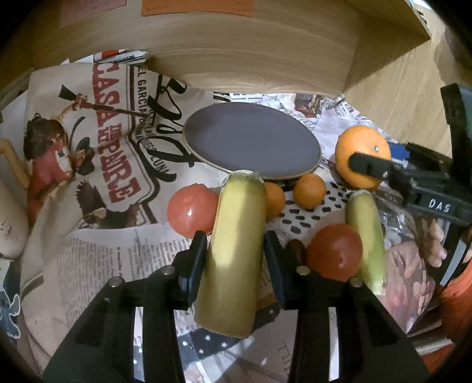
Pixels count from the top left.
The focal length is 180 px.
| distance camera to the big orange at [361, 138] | 5.5 in |
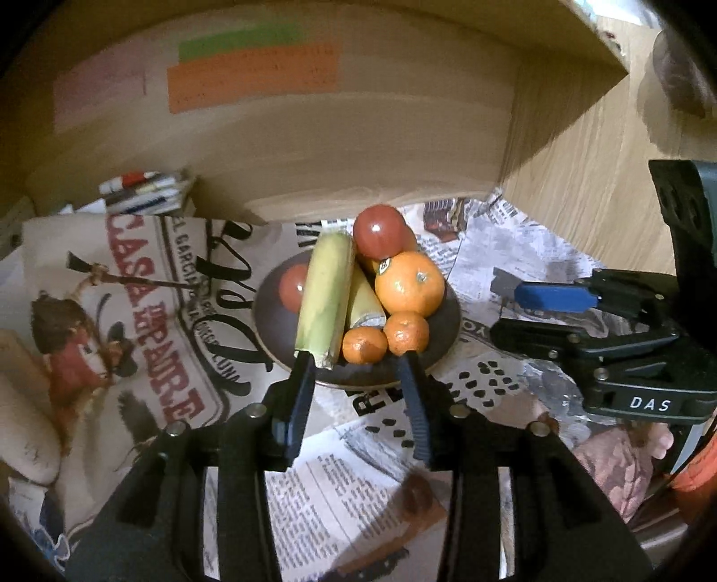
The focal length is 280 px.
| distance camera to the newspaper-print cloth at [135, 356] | 7.9 in |
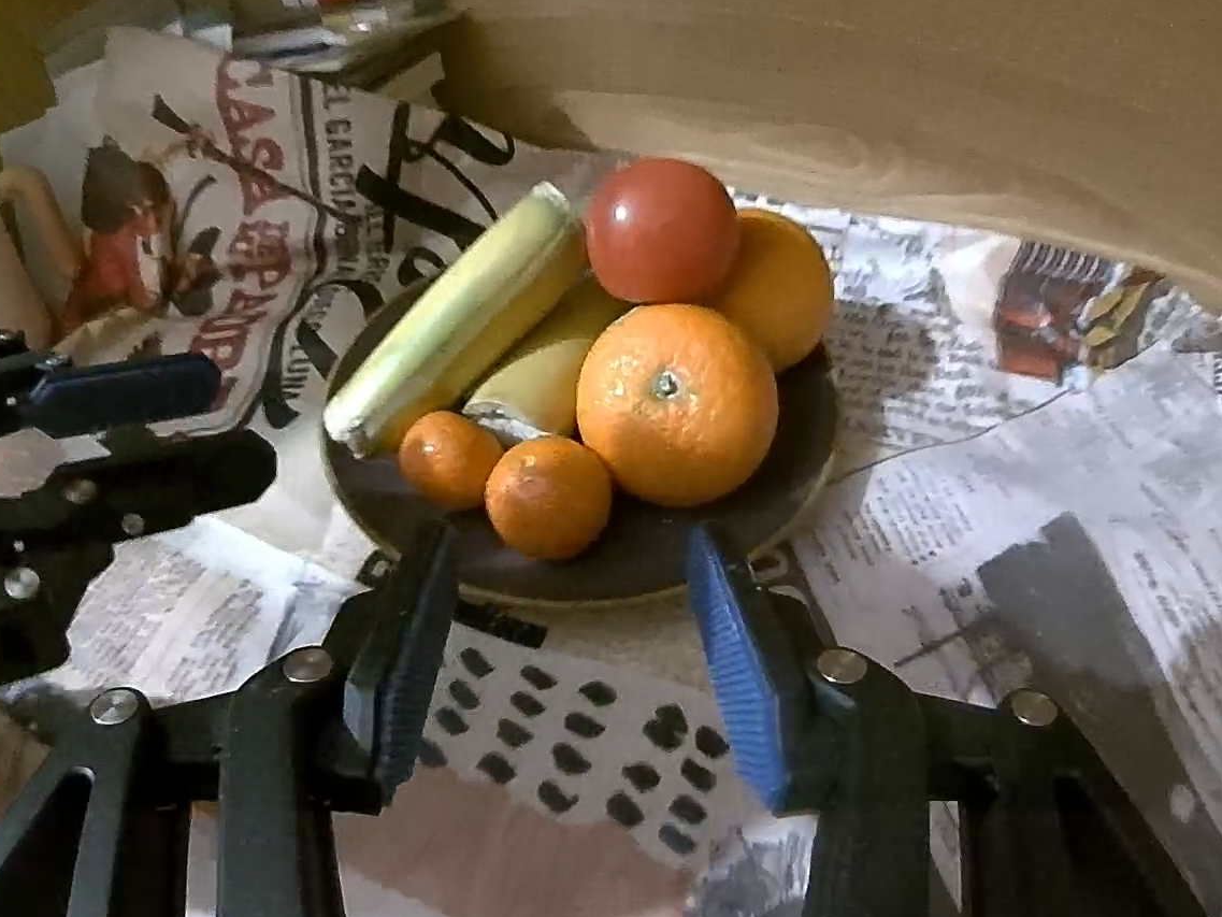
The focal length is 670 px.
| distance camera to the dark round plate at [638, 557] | 7.7 in |
